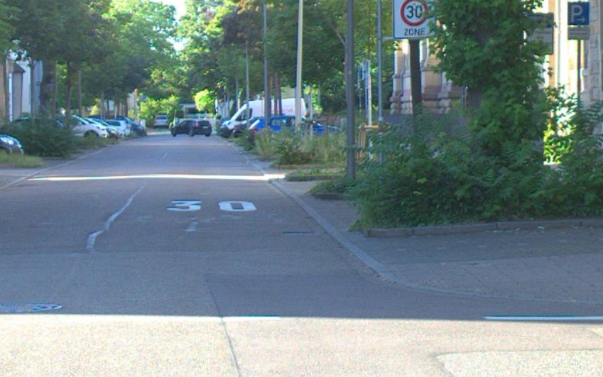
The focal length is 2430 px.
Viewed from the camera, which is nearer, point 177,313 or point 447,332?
point 447,332

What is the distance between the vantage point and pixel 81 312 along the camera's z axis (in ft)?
60.1

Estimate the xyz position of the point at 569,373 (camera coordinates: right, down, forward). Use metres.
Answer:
(1.55, 1.07, 14.13)

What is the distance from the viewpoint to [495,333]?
16605 mm

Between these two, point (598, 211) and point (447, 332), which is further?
point (598, 211)

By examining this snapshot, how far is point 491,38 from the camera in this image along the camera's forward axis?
1208 inches

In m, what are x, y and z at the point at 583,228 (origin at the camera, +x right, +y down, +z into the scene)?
(3.40, 0.47, 29.32)

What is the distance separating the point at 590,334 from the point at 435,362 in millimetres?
2212

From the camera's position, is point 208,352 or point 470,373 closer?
point 470,373

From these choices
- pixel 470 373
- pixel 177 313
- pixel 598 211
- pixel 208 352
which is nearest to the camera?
pixel 470 373

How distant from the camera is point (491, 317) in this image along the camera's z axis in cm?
1798

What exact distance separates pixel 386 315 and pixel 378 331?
55.9 inches

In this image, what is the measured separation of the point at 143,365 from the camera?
47.4ft

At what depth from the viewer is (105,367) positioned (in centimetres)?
1423

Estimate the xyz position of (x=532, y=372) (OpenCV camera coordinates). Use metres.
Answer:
(1.35, 1.06, 14.18)

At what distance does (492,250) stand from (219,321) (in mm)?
9059

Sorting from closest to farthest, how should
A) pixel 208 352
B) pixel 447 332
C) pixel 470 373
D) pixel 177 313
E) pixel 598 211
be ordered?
pixel 470 373 < pixel 208 352 < pixel 447 332 < pixel 177 313 < pixel 598 211

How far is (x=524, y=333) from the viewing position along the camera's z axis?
16715 millimetres

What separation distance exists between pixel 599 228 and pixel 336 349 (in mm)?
14257

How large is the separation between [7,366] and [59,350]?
101cm

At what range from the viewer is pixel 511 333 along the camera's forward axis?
16607mm

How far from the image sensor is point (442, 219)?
29.7m

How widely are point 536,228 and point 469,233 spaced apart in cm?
81
